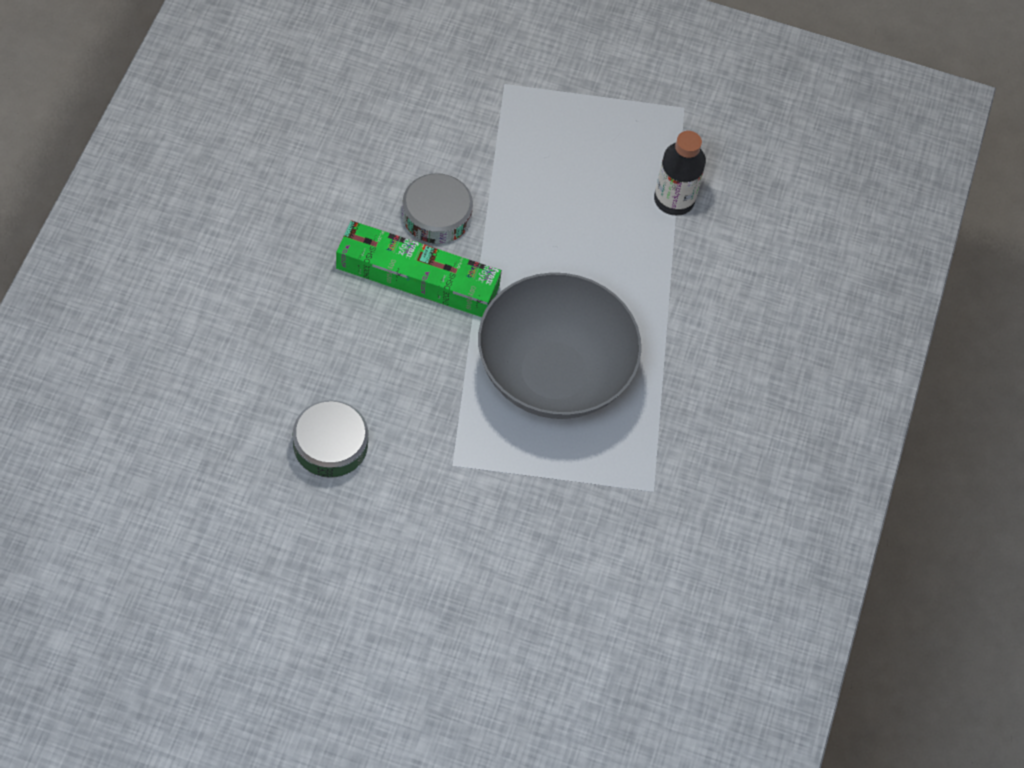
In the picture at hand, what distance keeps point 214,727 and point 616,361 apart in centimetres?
62.5

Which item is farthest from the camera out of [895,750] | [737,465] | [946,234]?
[895,750]

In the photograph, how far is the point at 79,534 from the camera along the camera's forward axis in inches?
87.34

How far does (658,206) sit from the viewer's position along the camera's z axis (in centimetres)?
248.8

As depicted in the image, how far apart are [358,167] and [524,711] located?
72.8 centimetres

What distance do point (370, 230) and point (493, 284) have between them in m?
0.162

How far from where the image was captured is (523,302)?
2362 mm

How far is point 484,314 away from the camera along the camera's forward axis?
7.591ft

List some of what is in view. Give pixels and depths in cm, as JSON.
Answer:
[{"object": "box", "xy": [417, 268], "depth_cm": 237.5}, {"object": "bowl", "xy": [559, 345], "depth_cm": 237.8}]

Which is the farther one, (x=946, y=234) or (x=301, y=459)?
(x=946, y=234)

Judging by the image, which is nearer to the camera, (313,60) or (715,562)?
(715,562)

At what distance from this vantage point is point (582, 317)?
2.375 metres

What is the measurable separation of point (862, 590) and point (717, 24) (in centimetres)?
80.9

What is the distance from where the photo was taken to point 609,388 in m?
2.330

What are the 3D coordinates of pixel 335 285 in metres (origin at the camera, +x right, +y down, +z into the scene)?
(-0.210, -0.117, 2.400)

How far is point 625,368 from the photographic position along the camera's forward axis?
232.8 cm

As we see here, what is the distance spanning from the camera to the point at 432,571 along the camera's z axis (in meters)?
2.229

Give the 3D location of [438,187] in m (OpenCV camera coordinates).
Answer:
(-0.089, -0.238, 2.438)
